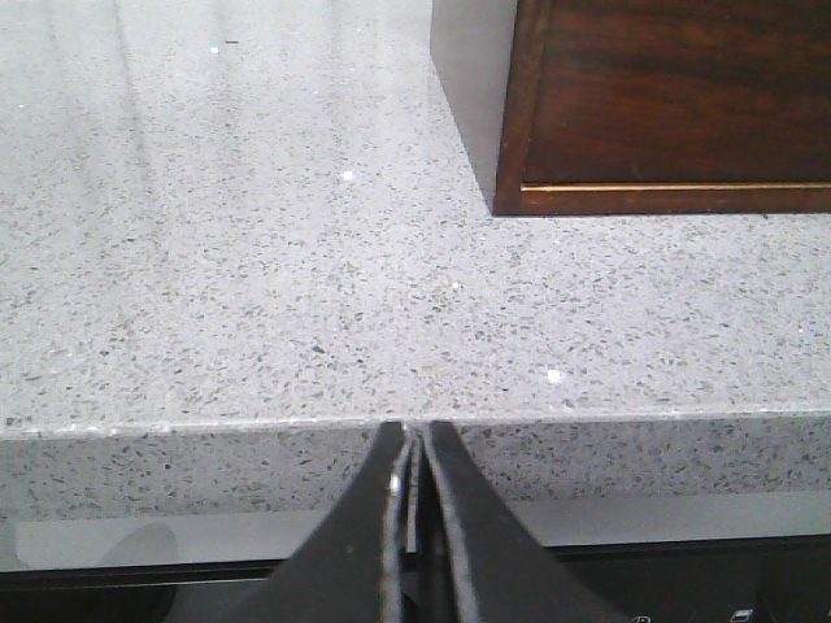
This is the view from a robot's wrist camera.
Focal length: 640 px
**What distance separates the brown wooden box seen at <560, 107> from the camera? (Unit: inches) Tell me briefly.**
Estimated at 10.3 inches.

